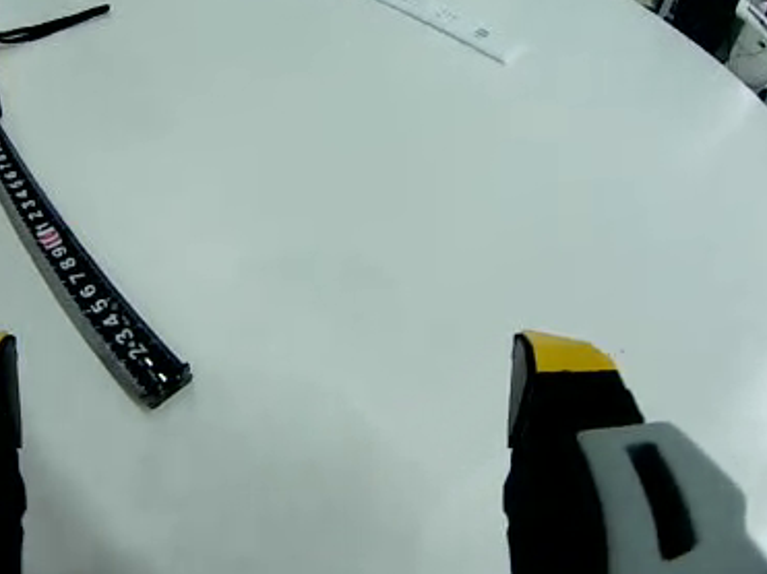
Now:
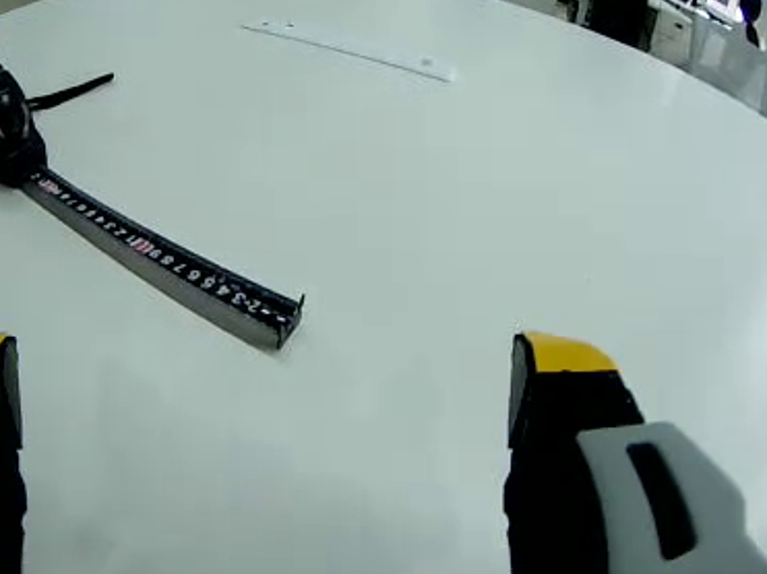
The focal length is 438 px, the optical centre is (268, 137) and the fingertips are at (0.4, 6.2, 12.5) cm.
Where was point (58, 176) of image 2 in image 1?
[3, 130]
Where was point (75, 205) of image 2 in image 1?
[6, 171]
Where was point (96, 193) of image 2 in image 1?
[34, 154]
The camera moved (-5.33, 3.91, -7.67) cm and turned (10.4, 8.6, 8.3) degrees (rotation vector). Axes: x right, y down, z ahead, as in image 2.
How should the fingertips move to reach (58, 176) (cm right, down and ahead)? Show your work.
Match in image 1: (3, 130)
Lens distortion: too large to triangulate
Estimated depth ≈ 29.9 cm
Right of the camera ≈ -15.6 cm
Down from the camera ≈ 2.9 cm
Offset = (right, down, depth) - fingertips = (-15.6, 2.9, 29.9) - (0.4, 6.2, 12.5) = (-16.0, -3.3, 17.4) cm
Between the fingers? no
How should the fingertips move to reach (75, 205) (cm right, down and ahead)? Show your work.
Match in image 1: (6, 171)
Lens distortion: too large to triangulate
Estimated depth ≈ 27.5 cm
Right of the camera ≈ -13.1 cm
Down from the camera ≈ 4.7 cm
Offset = (right, down, depth) - fingertips = (-13.1, 4.7, 27.5) - (0.4, 6.2, 12.5) = (-13.5, -1.5, 15.0) cm
Between the fingers? no
